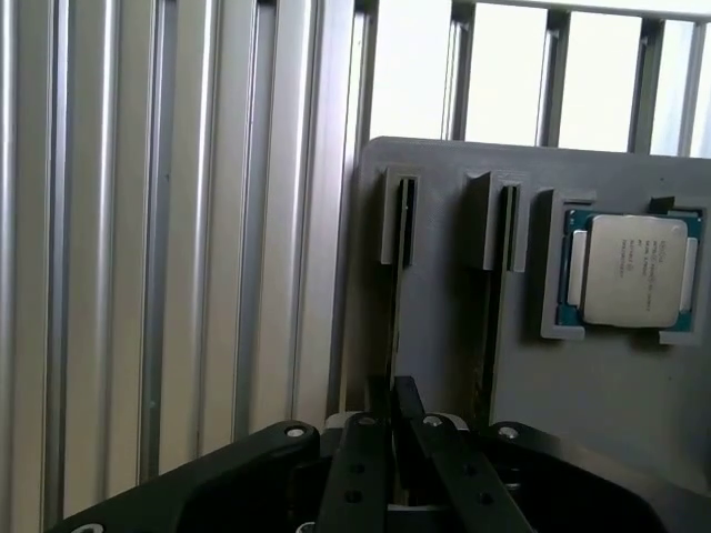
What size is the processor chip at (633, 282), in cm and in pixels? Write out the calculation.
Real size ≈ 4.2 cm
Endpoints: (629, 327), (640, 216)
Apparent size = √((640 − 629)² + (327 − 216)²) = 112 px
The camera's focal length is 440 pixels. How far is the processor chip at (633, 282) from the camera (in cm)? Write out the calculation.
Depth = focal length × real size / apparent size = 440 × 4.2 / 112 = 16.5 cm
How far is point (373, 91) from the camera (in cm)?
17.9
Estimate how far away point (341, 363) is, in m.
0.19
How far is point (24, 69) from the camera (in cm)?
17.7
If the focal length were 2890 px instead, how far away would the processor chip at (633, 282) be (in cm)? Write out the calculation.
Depth = focal length × real size / apparent size = 2890 × 4.2 / 112 = 108.4 cm
